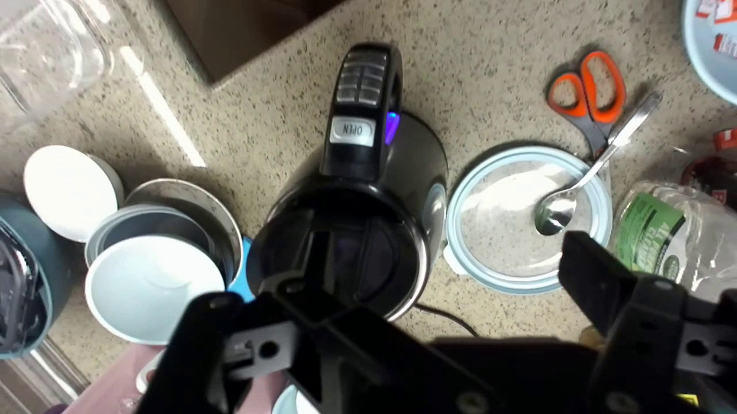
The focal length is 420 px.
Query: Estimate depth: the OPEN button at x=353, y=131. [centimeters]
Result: 28.0 centimeters from the camera.
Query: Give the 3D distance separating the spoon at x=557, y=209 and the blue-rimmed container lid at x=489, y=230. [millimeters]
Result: Approximately 81 millimeters.
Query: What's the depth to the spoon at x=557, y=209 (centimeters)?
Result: Maybe 48.7 centimeters.
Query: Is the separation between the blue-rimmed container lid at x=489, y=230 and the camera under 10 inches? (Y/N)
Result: N
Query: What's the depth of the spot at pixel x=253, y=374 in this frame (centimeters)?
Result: 11.5 centimeters, roughly.
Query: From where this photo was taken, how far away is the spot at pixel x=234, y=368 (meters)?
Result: 0.108 meters.
